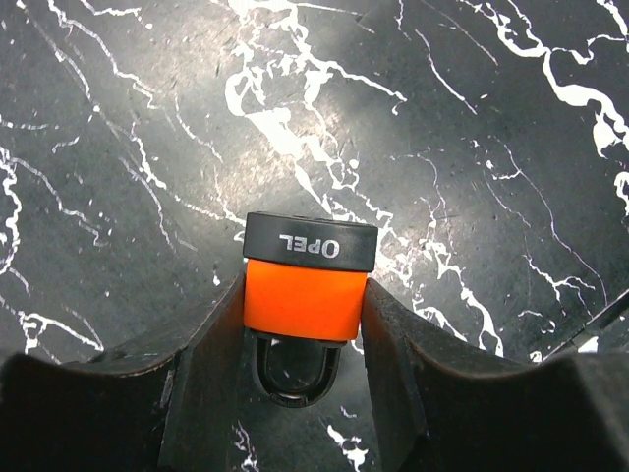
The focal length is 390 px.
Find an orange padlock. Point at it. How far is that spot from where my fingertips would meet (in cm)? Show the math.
Where the fingertips would meet: at (302, 287), depth ≈ 14.9 cm
Orange padlock: at (303, 295), depth ≈ 13.0 cm
Forward = object depth - fingertip depth = 13.0 - 14.9 = -1.9 cm
Right of the fingertips ≈ 0.0 cm
Down from the fingertips ≈ 0.0 cm
Distance = sqrt(forward^2 + right^2 + down^2) = sqrt((-1.9)^2 + 0.0^2 + 0.0^2) = 1.9 cm
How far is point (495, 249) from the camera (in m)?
0.203
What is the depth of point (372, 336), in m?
0.115
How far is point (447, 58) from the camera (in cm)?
20.0
